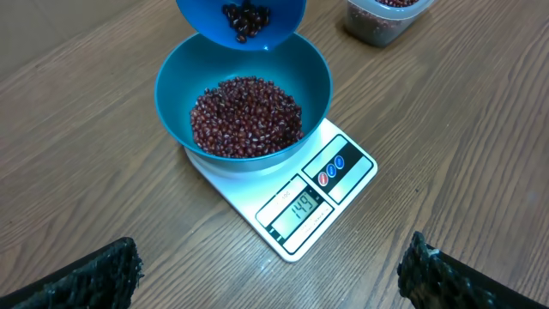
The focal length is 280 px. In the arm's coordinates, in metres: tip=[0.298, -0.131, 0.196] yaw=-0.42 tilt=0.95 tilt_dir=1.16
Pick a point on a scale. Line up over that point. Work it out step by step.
Scale: at (348, 163)
Where the gripper would land: (275, 287)
Offset right in the picture ≈ 0.082 m
Offset up in the picture ≈ 0.128 m
Picture right, in the arm's axes = (cos(yaw), sin(yaw)) = (cos(-0.42), sin(-0.42)) = (0.913, -0.408)
Picture up, in the arm's axes = (-sin(yaw), cos(yaw)) = (0.408, 0.913)
Move = offset right * picture right + offset up * picture up = 0.082 * (0.913, -0.408) + 0.128 * (0.408, 0.913) = (0.127, 0.083) m
New position = tip + move = (0.298, -0.131) + (0.127, 0.083) = (0.425, -0.048) m
Length of the move = sqrt(0.127^2 + 0.083^2) = 0.152 m
Already lined up (within 0.02 m)? 0.152 >= 0.02, so no
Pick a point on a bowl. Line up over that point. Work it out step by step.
Bowl: at (171, 94)
Where the gripper would land: (275, 287)
Offset right in the picture ≈ -0.107 m
Offset up in the picture ≈ 0.170 m
Picture right, in the arm's axes = (cos(yaw), sin(yaw)) = (cos(-0.42), sin(-0.42)) = (0.913, -0.408)
Picture up, in the arm's axes = (-sin(yaw), cos(yaw)) = (0.408, 0.913)
Move = offset right * picture right + offset up * picture up = -0.107 * (0.913, -0.408) + 0.170 * (0.408, 0.913) = (-0.028, 0.199) m
New position = tip + move = (0.298, -0.131) + (-0.028, 0.199) = (0.270, 0.068) m
Length of the move = sqrt((-0.028)^2 + 0.199^2) = 0.201 m
Already lined up (within 0.02 m)? 0.201 >= 0.02, so no
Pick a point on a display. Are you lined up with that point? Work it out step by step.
Display: at (299, 209)
Where the gripper would land: (275, 287)
Offset right in the picture ≈ 0.025 m
Offset up in the picture ≈ 0.075 m
Picture right, in the arm's axes = (cos(yaw), sin(yaw)) = (cos(-0.42), sin(-0.42)) = (0.913, -0.408)
Picture up, in the arm's axes = (-sin(yaw), cos(yaw)) = (0.408, 0.913)
Move = offset right * picture right + offset up * picture up = 0.025 * (0.913, -0.408) + 0.075 * (0.408, 0.913) = (0.053, 0.058) m
New position = tip + move = (0.298, -0.131) + (0.053, 0.058) = (0.351, -0.073) m
Length of the move = sqrt(0.053^2 + 0.058^2) = 0.079 m
Lined up (within 0.02 m)? 0.079 >= 0.02, so no
